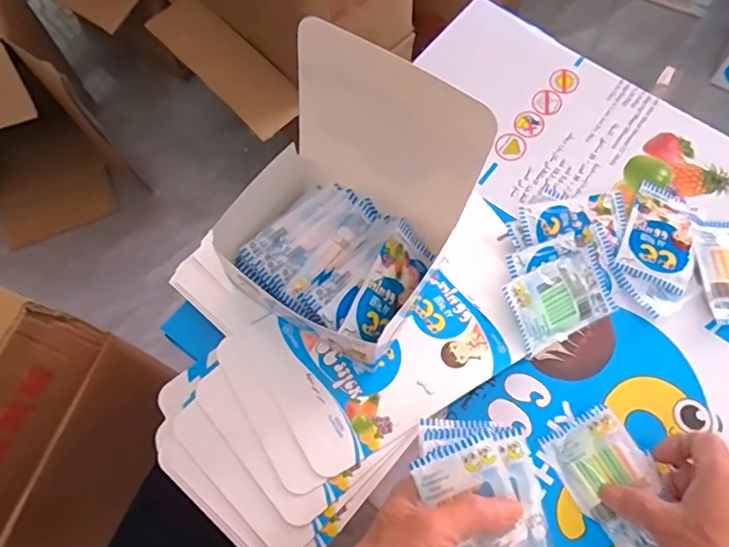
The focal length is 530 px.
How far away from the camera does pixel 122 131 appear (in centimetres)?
126.5

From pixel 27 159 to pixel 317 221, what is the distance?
3.048 ft

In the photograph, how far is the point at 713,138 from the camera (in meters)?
0.535

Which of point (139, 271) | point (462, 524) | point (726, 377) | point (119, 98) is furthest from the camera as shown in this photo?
point (119, 98)

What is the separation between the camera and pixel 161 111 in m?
1.326

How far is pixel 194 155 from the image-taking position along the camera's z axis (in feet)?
4.007

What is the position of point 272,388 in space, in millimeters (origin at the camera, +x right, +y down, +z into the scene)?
(-74, 93, 427)

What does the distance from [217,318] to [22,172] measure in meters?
0.917

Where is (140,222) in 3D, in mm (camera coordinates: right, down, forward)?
(-473, -107, 1151)

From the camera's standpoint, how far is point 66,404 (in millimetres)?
530

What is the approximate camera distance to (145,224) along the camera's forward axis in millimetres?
1144

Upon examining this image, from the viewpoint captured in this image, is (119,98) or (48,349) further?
(119,98)

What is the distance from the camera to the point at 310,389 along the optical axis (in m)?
0.423

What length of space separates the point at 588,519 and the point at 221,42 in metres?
1.092

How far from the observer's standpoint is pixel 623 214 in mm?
491

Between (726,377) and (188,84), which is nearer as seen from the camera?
(726,377)

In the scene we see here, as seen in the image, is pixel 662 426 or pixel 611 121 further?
pixel 611 121

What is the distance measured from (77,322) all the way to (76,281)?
663 mm

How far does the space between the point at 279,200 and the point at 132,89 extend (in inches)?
39.84

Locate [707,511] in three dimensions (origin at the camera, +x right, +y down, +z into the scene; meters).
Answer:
(0.221, 0.153, 0.328)

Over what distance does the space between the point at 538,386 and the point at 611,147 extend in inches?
10.25

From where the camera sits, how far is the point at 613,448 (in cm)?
40.9

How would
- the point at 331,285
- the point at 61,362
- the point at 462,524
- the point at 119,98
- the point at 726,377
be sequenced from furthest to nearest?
the point at 119,98, the point at 61,362, the point at 726,377, the point at 331,285, the point at 462,524
